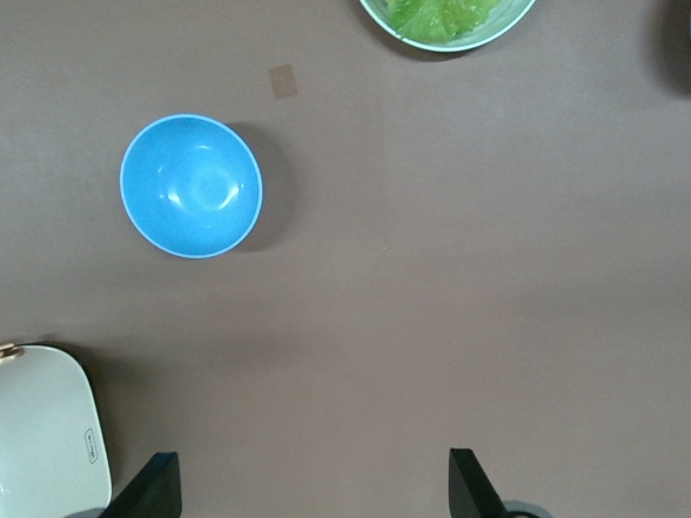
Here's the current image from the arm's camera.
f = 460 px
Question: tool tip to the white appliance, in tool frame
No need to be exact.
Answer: Left by 285 mm, then down by 134 mm, then forward by 258 mm

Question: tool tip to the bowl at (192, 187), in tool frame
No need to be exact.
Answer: Left by 153 mm, then up by 139 mm, then forward by 330 mm

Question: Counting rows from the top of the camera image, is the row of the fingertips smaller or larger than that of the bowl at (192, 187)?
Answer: Larger

